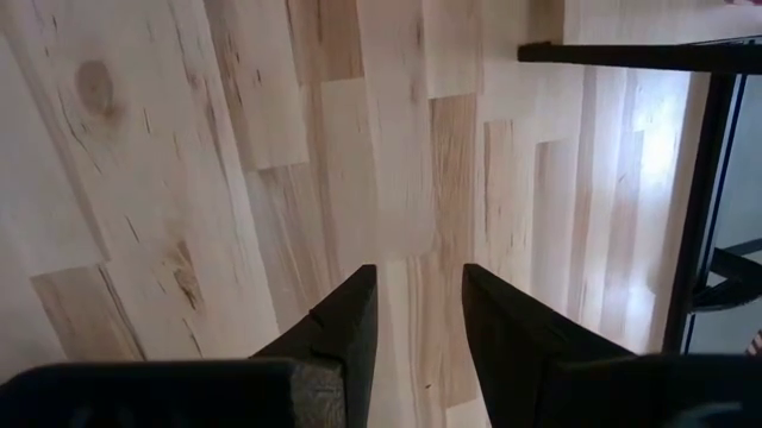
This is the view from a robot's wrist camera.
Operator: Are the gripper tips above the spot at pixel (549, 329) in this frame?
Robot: Yes.
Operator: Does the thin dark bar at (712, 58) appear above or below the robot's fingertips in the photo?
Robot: Above.
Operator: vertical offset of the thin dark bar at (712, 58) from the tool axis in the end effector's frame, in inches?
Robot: 2.4 in up.
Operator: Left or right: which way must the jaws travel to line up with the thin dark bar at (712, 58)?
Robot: Right.
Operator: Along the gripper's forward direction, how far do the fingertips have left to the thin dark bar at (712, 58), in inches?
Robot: 3.0 in.
